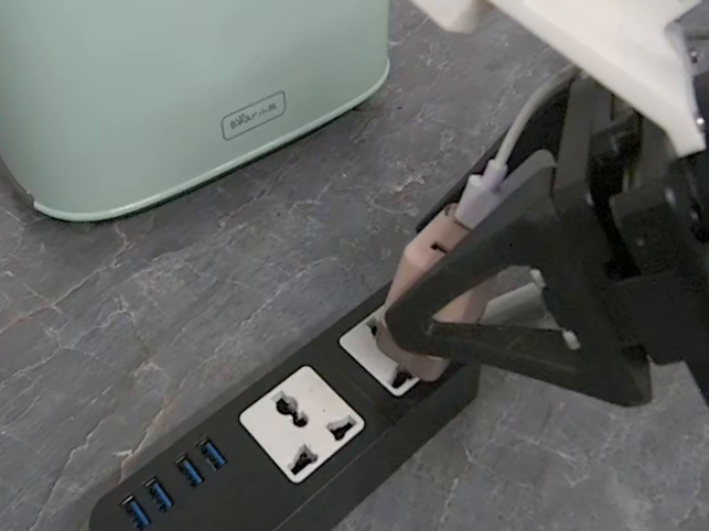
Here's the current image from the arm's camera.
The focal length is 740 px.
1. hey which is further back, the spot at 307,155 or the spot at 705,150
the spot at 307,155
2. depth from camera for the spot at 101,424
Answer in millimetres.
about 304 millimetres
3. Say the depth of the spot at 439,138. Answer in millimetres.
about 434 millimetres
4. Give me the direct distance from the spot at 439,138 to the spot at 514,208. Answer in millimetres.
about 239 millimetres
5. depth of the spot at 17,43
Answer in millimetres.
about 294 millimetres
